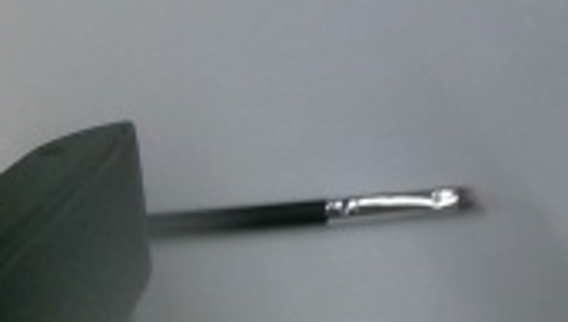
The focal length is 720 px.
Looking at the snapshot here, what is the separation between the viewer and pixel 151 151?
0.624 ft

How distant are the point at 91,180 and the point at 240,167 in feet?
0.329

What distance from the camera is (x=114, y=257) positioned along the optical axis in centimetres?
8.9

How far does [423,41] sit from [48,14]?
0.345ft

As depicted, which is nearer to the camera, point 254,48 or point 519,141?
point 519,141

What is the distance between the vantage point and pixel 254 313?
0.556 ft

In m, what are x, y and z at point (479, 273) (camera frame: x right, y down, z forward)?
(0.044, 0.026, 0.160)

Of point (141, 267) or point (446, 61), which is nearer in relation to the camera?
point (141, 267)

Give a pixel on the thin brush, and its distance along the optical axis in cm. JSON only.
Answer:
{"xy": [293, 210], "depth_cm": 17.4}

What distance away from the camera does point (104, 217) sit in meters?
0.086

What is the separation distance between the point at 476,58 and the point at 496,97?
0.012 meters

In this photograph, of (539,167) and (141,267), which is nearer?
(141,267)

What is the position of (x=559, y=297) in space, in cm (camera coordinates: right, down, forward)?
(6.1, 3.0, 15.5)

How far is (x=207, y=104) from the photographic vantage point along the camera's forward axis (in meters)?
0.191

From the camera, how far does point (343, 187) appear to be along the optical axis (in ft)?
0.575

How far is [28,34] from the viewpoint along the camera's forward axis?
0.211 metres

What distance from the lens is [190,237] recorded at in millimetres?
179
